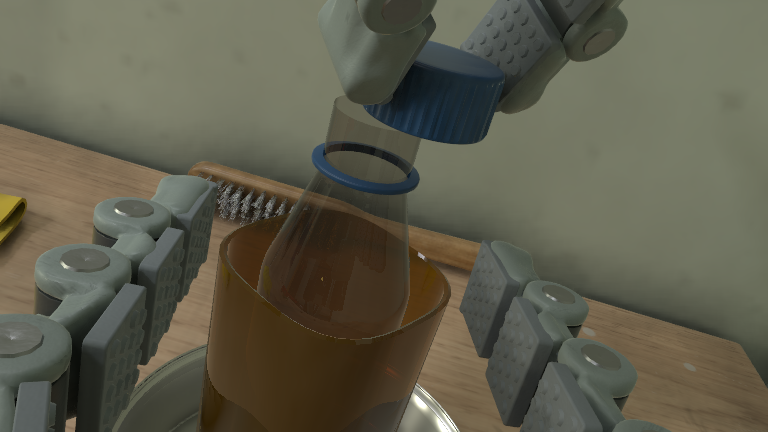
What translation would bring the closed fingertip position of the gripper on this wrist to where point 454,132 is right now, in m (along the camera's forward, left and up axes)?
(-0.010, -0.025, 0.034)

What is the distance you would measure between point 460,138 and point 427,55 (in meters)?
0.021

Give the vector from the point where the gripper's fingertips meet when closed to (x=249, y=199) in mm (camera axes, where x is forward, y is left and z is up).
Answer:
(308, 91, 27)

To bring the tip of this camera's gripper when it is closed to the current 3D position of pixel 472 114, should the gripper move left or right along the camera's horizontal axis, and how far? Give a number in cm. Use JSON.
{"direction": "right", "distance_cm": 2.9}

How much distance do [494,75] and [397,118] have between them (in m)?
0.025

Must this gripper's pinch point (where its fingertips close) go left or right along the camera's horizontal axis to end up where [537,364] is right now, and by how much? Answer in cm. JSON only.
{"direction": "right", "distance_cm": 4.0}

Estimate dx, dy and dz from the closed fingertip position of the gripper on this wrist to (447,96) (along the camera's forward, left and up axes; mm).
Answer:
(-14, -23, 41)

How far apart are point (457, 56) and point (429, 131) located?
24mm

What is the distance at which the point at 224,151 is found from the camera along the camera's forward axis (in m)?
0.509

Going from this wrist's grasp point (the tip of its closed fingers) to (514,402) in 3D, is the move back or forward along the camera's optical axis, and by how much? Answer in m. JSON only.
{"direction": "back", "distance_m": 0.022}

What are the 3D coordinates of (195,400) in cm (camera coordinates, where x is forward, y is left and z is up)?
(28.2, 8.7, -8.5)

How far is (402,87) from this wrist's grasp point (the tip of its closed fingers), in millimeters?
47

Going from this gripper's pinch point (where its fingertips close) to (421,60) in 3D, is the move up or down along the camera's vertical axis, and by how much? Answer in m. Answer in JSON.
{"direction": "up", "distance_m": 0.049}

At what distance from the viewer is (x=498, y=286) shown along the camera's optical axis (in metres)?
0.145

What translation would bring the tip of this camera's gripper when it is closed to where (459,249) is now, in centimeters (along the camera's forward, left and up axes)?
(32.0, -6.7, -1.1)

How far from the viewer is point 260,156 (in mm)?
506

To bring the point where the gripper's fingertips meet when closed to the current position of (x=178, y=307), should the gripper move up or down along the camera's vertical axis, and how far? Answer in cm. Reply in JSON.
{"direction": "down", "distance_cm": 3.9}

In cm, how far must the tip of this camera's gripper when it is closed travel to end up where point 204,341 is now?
22.3

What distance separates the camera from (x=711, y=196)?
0.467 m

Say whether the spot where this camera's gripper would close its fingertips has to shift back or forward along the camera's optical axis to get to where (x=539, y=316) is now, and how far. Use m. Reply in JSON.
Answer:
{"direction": "back", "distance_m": 0.019}
